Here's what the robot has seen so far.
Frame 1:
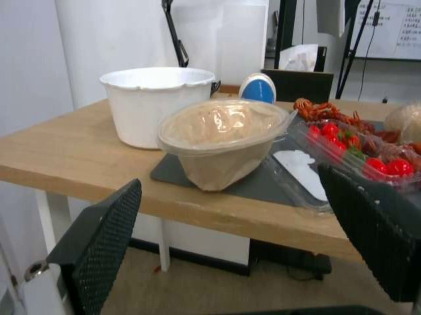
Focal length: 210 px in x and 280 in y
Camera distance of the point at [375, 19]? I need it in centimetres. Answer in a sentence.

The image puts the point at [375, 19] at a depth of 206.4 cm.

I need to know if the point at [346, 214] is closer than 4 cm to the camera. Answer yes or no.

No

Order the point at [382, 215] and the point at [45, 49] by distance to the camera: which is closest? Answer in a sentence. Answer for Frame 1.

Of the point at [45, 49] and the point at [382, 215], the one nearer the lens is the point at [382, 215].

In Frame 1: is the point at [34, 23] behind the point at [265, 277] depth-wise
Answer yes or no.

No

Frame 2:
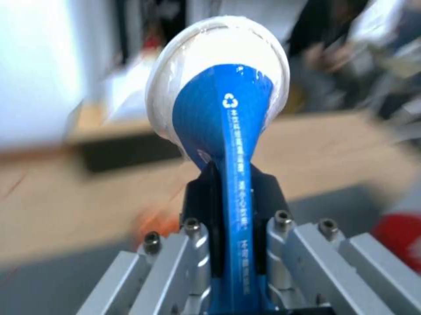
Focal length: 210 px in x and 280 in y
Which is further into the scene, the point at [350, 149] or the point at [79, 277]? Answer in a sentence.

Comparing how far the point at [350, 149] and the point at [79, 277] are from the camera, the farther is the point at [350, 149].

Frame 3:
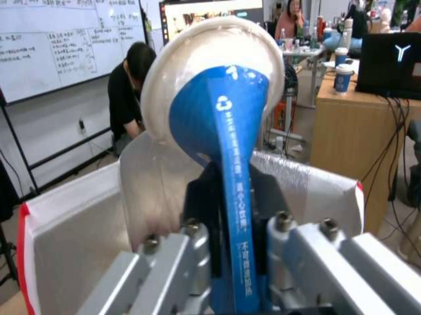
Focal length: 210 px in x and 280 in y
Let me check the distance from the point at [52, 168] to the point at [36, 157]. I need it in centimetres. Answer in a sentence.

The Euclidean distance from the point at [52, 168] to the point at [36, 157] measures 15.8 cm.

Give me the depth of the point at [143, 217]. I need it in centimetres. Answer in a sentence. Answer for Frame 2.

The depth of the point at [143, 217] is 43.4 cm.

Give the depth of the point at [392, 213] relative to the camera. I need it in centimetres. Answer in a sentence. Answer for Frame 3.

The point at [392, 213] sits 167.2 cm from the camera.

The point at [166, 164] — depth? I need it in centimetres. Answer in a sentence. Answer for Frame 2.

The image puts the point at [166, 164] at a depth of 54.5 cm.

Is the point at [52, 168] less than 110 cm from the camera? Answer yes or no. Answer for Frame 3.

No

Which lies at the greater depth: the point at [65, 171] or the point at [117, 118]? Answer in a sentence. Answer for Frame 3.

Checking the point at [65, 171] against the point at [117, 118], the farther from the camera turns out to be the point at [65, 171].

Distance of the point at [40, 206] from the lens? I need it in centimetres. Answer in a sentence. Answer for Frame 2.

The distance from the camera to the point at [40, 206] is 42.1 cm.

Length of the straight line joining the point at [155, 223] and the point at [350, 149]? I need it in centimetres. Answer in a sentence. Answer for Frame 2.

In the real scene, the point at [155, 223] and the point at [350, 149] are separated by 64.9 cm, point to point.

